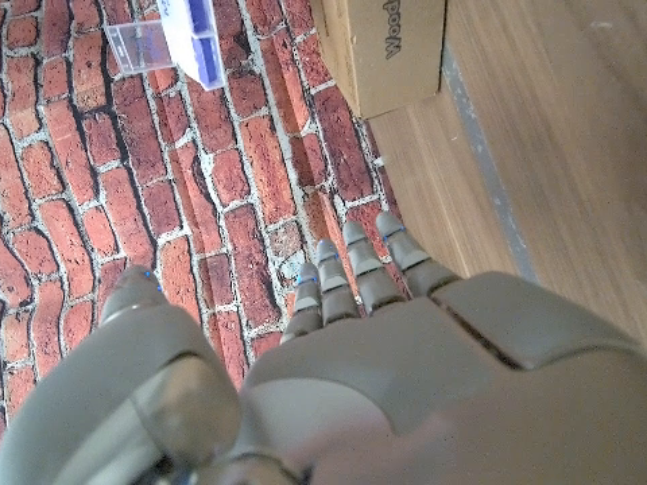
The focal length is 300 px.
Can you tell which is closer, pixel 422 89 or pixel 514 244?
pixel 514 244

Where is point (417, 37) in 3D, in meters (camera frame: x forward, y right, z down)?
(0.221, 0.065, -0.133)

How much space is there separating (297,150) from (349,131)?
0.300 feet

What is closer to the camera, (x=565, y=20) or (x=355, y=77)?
(x=565, y=20)

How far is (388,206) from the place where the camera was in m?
0.489

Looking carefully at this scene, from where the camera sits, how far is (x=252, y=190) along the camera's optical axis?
1.656 ft

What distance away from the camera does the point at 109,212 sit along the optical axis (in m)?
0.517

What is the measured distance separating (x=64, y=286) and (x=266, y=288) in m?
0.399

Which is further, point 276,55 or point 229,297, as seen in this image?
point 276,55

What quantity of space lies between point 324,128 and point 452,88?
0.297 metres

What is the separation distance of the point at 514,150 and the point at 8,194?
2.531 ft

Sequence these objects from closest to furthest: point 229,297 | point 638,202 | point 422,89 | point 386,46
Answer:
point 638,202
point 386,46
point 422,89
point 229,297

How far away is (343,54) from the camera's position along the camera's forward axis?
0.784 feet

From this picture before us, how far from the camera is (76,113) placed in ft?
1.695

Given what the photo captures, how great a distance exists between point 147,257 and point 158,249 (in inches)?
0.96

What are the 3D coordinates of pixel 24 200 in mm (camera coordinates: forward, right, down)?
(514, -554, -72)

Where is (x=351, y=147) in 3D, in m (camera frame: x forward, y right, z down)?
(0.504, 0.043, -0.143)

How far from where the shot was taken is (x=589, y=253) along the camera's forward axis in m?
0.165

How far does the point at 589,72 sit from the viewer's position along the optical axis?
0.136m

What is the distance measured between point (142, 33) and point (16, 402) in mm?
645

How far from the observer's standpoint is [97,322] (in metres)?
0.494

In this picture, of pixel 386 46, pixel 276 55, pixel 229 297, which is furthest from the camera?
pixel 276 55

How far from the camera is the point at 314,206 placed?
1.630 ft
